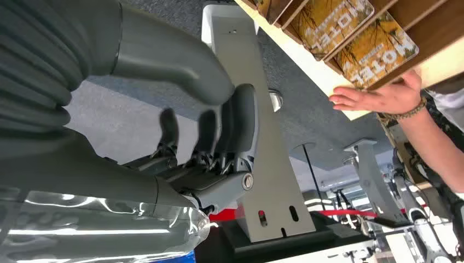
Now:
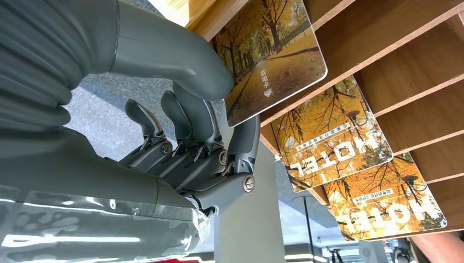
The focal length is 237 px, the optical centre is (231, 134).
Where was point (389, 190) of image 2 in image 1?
[379, 45]
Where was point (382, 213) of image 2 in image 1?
[375, 63]
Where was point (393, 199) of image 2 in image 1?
[382, 50]
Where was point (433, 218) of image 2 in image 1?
[410, 51]
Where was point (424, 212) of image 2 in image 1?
[404, 49]
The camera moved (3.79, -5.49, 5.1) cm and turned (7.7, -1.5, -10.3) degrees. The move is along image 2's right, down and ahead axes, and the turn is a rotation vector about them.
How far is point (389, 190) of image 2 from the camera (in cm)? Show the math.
Match in image 1: (379, 45)
Lens distortion: small
Without the rotation = (379, 45) rotated by (-7.7, 1.5, 10.3) degrees = (393, 106)
Parallax in y = 106 - 190 = -84 px
Pixels from centre = 106 - 134 = -28 px
Depth = (focal length * move down - pixels from centre * move ahead) / parallax = (237 * (-5.49) - (-28) * 5.1) / (-84) = (-1301.13 - (-142.8)) / (-84) = -1158.33 / (-84) = 13.8 cm
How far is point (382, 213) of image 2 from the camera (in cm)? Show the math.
Match in image 1: (375, 63)
Lens distortion: small
Without the rotation = (375, 63) rotated by (-7.7, 1.5, 10.3) degrees = (388, 122)
Parallax in y = 122 - 213 = -91 px
Pixels from centre = 122 - 134 = -12 px
Depth = (focal length * move down - pixels from centre * move ahead) / parallax = (237 * (-5.49) - (-12) * 5.1) / (-91) = (-1301.13 - (-61.2)) / (-91) = -1239.93 / (-91) = 13.6 cm
